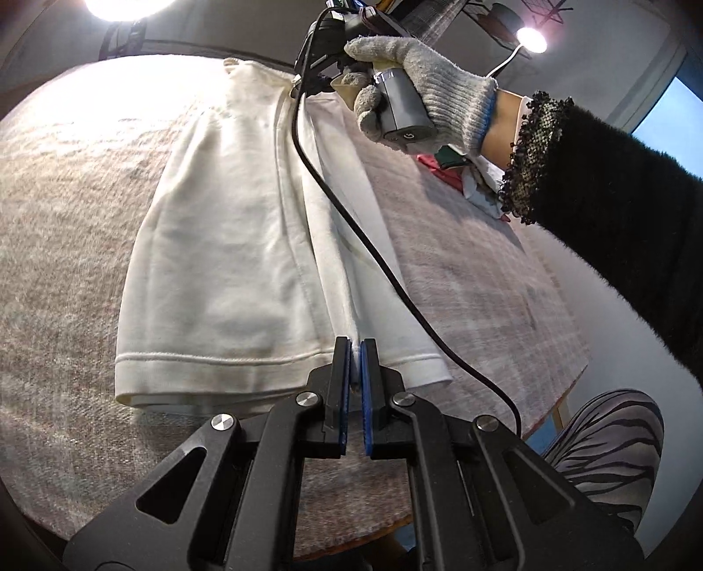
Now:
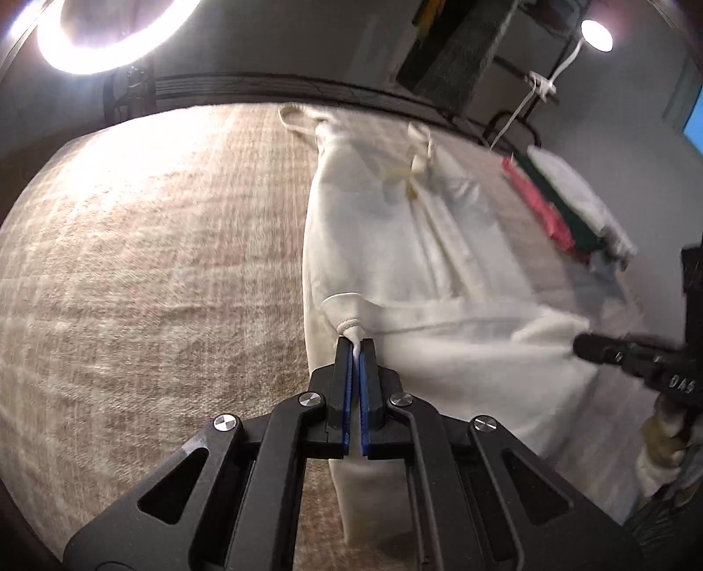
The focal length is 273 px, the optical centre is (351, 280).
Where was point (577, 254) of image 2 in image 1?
[450, 181]
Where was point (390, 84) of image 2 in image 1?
hidden
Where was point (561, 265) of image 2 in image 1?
[421, 174]
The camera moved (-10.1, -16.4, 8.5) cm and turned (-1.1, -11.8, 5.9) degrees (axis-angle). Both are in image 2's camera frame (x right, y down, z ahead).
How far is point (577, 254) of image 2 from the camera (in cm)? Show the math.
In image 1: (450, 181)
Lens distortion: too large to triangulate
Depth ≈ 30.1 cm
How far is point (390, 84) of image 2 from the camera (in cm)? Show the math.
In image 1: hidden, so can't triangulate
Depth ≈ 112.5 cm
